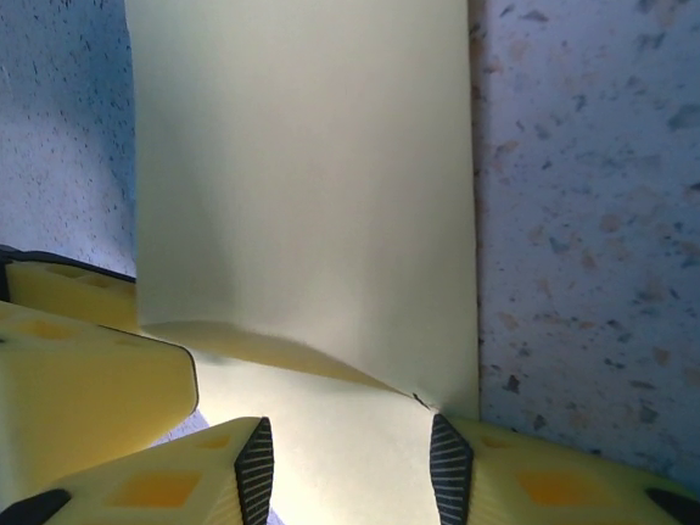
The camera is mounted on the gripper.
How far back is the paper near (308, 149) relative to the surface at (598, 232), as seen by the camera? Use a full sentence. The paper near (308, 149) is farther from the camera than the surface at (598, 232) by 3.1 centimetres.
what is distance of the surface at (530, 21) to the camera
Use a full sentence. The distance from the camera to the surface at (530, 21) is 6.1 centimetres.
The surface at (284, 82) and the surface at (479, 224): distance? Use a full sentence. Measured point to point, the surface at (284, 82) and the surface at (479, 224) are 4.8 centimetres apart.
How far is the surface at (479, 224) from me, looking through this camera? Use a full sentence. As far as I can tell, the surface at (479, 224) is 7.5 centimetres from the camera.
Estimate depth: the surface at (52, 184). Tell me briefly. The depth of the surface at (52, 184) is 24.6 centimetres.
